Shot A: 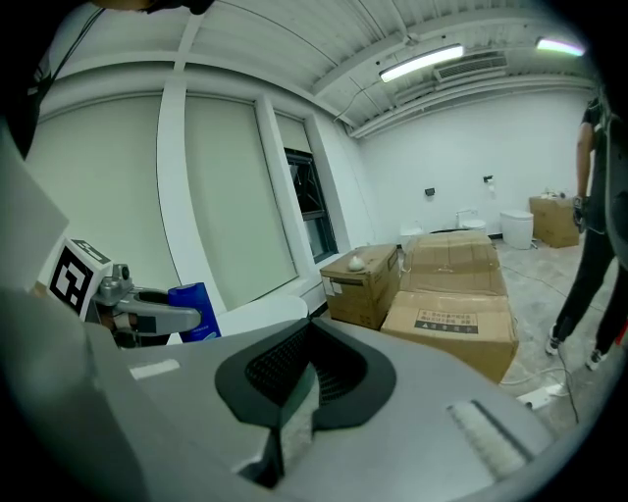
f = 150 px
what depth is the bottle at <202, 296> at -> 0.5 ft.
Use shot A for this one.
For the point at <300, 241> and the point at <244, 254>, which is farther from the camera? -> The point at <300, 241>, I'd say.
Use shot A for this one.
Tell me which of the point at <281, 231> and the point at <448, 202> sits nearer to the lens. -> The nearer one is the point at <281, 231>.
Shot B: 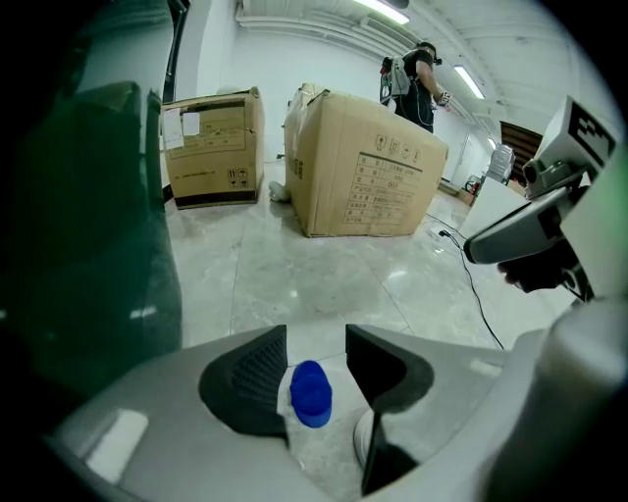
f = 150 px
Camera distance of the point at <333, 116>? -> I'd estimate 0.9 ft.
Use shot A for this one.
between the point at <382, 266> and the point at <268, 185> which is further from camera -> I think the point at <268, 185>.
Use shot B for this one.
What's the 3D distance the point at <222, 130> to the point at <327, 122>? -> approx 1.6 ft
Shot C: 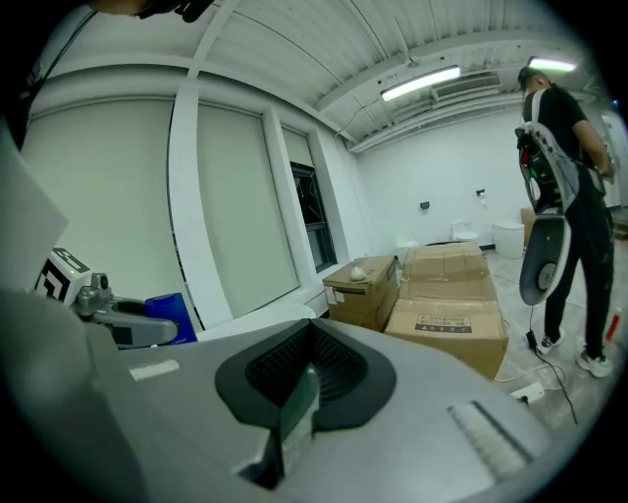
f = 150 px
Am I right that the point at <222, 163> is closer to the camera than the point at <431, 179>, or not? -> Yes.
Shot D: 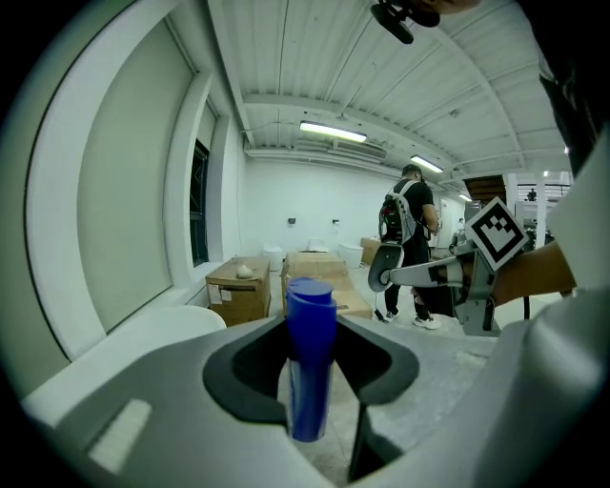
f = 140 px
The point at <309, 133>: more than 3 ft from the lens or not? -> Yes.
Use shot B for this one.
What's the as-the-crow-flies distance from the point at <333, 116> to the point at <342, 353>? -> They're about 1.7 ft apart.
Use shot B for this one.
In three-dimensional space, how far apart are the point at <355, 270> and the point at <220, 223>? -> Around 1.8 ft.
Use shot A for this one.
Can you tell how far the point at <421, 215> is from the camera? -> Its depth is about 7.3 ft.
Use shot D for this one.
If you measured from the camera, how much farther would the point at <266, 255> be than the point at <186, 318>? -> The point at <266, 255> sits 6.7 ft further back.
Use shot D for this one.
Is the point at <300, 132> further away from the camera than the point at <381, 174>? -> No.
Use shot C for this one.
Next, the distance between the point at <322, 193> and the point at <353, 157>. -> approx 4.4 ft
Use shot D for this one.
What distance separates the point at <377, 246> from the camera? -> Somewhere near 9.9 ft.
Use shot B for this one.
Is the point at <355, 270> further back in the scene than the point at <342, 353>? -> Yes.
